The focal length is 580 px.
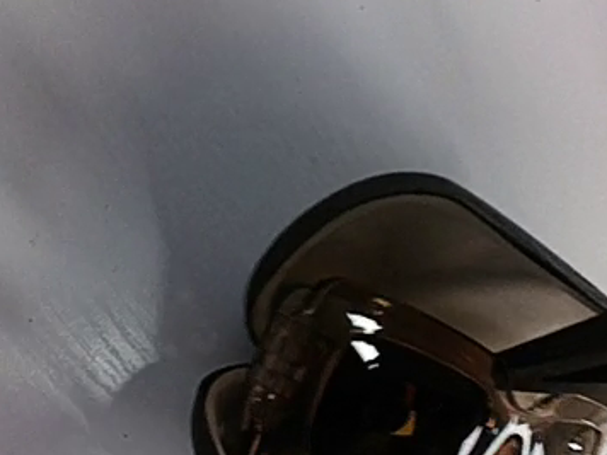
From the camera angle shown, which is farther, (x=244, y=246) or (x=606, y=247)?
(x=606, y=247)

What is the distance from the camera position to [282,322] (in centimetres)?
12.1

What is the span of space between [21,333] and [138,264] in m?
0.031

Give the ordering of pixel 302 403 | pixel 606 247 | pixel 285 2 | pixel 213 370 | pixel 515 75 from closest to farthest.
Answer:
pixel 302 403, pixel 213 370, pixel 285 2, pixel 515 75, pixel 606 247

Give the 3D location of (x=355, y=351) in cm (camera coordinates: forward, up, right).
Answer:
(11.9, -2.6, 1.1)

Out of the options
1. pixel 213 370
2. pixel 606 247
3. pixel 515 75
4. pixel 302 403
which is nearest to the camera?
pixel 302 403

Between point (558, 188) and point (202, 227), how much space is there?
0.167m

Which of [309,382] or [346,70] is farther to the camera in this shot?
[346,70]

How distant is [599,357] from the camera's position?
0.398ft

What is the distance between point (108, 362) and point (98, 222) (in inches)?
1.21

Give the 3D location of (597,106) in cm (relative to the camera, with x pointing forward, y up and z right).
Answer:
(27.0, 6.3, 15.2)

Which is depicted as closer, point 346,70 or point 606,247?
point 346,70

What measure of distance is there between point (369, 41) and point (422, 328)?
3.81 inches

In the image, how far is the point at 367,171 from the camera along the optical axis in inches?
6.71

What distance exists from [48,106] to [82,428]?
0.232ft

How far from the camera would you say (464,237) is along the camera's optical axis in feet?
0.416

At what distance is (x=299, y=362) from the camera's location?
11.7 centimetres

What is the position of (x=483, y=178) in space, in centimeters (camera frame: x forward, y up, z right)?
(20.4, 1.8, 6.5)

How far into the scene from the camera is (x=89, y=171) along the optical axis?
123 millimetres

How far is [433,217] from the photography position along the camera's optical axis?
0.400 ft

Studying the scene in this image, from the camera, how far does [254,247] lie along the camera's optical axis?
0.146m

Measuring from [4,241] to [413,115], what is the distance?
0.130 metres

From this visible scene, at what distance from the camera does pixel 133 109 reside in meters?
0.130
